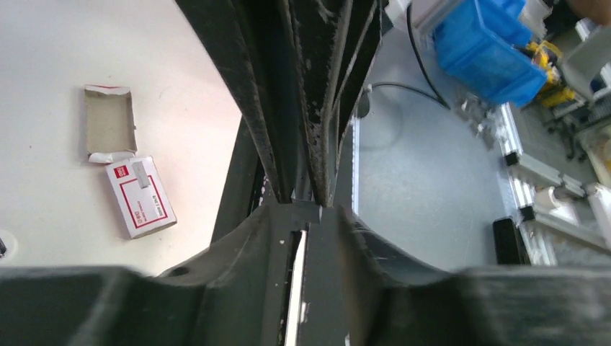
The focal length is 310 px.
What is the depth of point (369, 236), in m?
0.102
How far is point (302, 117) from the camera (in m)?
0.103
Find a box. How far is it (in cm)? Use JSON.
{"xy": [147, 212], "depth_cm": 26.5}
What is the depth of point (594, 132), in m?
3.166
